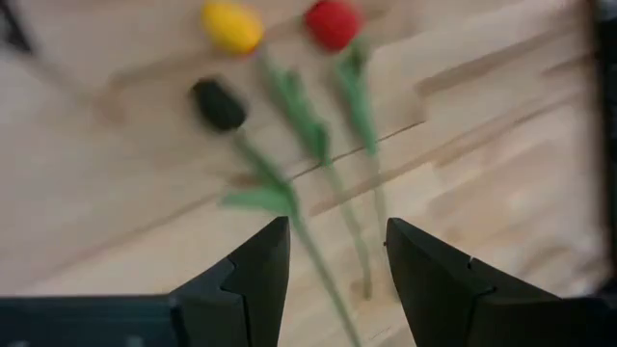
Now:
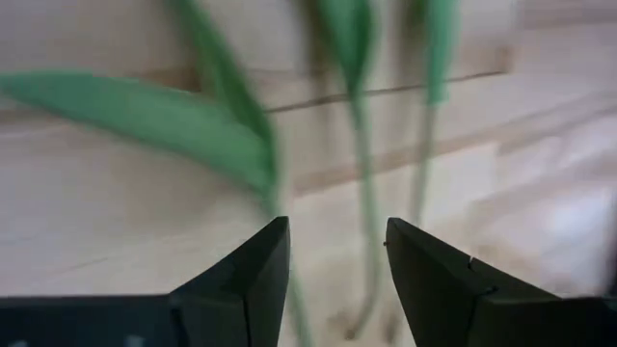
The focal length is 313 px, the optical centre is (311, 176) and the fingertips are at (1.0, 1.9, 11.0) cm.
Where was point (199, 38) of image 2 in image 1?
[249, 155]
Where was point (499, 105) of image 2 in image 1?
[425, 141]
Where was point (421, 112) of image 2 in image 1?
[368, 160]
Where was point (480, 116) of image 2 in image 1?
[412, 151]
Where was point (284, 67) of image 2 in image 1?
[292, 159]
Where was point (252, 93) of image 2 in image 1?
[279, 173]
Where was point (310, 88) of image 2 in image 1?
[306, 164]
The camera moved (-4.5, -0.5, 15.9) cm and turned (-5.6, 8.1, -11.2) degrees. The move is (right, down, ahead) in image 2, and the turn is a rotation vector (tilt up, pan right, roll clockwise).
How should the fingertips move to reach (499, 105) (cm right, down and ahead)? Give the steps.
In image 1: (425, 141)
Lens distortion: small
Corrected for the turn = (425, 141) rotated by (5.6, -8.1, 11.2) degrees = (386, 130)
Disparity in x = 386 − 499 = -113 px
Pixels from centre = 386 − 311 = 75 px
Depth = (focal length × move right − pixels from centre × move ahead) ÷ disparity = (313 × (-4.5) − 75 × 15.9) ÷ (-113) = (-1408.5 − 1192.5) ÷ (-113) = -2601 ÷ (-113) = 23.0 cm
Right of the camera ≈ 14.0 cm
Down from the camera ≈ -5.3 cm
Offset = (right, down, depth) − fingertips = (14.0, -5.3, 23.0) − (1.0, 1.9, 11.0) = (13.0, -7.2, 12.0) cm
Between the fingers? no
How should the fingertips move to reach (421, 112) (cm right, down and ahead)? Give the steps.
In image 1: (368, 160)
Lens distortion: small
Corrected for the turn = (368, 160) rotated by (5.6, -8.1, 11.2) degrees = (329, 137)
Disparity in x = 329 − 421 = -92 px
Pixels from centre = 329 − 311 = 18 px
Depth = (focal length × move right − pixels from centre × move ahead) ÷ disparity = (313 × (-4.5) − 18 × 15.9) ÷ (-92) = (-1408.5 − 286.2) ÷ (-92) = -1694.7 ÷ (-92) = 18.4 cm
Right of the camera = (x − centre x) × depth ÷ focal length = (421 − 311) × 18.4 ÷ 313 = 6.5 cm
Down from the camera = (y − centre y) × depth ÷ focal length = (112 − 176) × 18.4 ÷ 313 = -3.8 cm
Offset = (right, down, depth) − fingertips = (6.5, -3.8, 18.4) − (1.0, 1.9, 11.0) = (5.5, -5.7, 7.4) cm
Between the fingers? no
